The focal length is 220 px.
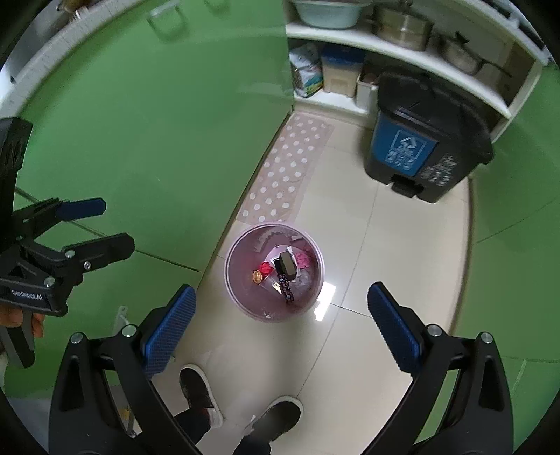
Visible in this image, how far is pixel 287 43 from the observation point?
60.0 cm

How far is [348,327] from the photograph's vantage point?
2.071 feet

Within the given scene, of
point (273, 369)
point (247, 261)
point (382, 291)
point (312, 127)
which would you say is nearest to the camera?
point (382, 291)

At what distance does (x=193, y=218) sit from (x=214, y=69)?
380 mm

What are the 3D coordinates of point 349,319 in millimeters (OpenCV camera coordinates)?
(228, 305, 640)

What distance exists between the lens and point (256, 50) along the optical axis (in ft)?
1.527

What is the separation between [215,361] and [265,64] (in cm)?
102.2

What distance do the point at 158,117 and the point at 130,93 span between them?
0.273 ft

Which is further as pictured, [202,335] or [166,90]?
[202,335]

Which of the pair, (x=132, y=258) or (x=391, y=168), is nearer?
(x=132, y=258)

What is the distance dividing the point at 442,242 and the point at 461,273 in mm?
156

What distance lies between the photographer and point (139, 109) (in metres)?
0.259

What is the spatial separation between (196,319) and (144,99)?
712 millimetres

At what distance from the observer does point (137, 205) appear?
34.3cm

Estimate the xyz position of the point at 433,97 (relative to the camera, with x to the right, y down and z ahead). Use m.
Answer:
(0.471, -0.399, 0.446)

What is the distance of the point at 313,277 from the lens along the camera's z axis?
563mm

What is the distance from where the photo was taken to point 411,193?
72.2 centimetres

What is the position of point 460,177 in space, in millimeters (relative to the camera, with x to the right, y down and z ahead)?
(594, -162, 510)

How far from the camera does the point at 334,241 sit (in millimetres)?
733

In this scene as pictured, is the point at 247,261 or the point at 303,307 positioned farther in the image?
the point at 247,261

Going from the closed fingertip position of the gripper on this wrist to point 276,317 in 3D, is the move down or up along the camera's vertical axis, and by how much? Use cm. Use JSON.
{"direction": "down", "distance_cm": 15.6}

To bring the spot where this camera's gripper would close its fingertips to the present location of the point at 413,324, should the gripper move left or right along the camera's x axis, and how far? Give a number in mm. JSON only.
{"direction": "right", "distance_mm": 55}

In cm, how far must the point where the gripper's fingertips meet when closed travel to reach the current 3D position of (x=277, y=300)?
47.5

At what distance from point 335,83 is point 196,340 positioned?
120.3 cm

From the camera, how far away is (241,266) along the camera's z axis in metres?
0.518

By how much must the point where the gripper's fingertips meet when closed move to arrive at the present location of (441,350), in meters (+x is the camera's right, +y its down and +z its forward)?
(0.059, 0.009, -0.077)

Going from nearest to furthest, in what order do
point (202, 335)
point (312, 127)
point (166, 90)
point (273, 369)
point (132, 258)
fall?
1. point (166, 90)
2. point (132, 258)
3. point (273, 369)
4. point (202, 335)
5. point (312, 127)
